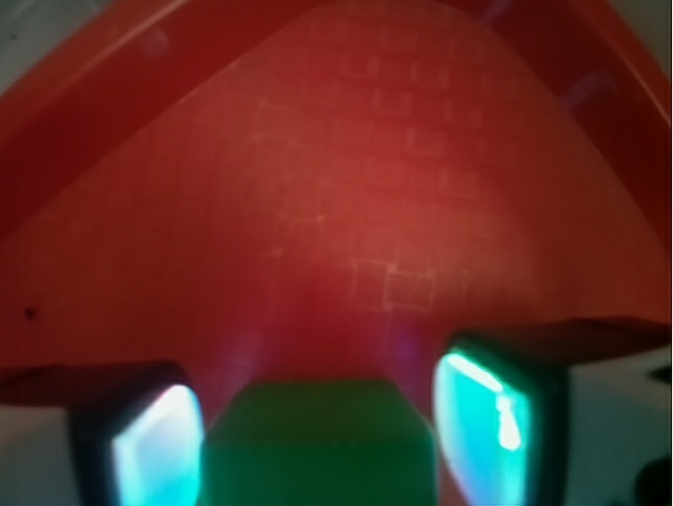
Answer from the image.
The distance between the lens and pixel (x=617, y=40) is 65 millimeters.
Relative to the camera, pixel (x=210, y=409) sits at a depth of 68 millimeters.
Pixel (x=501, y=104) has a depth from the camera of 78 millimeters.
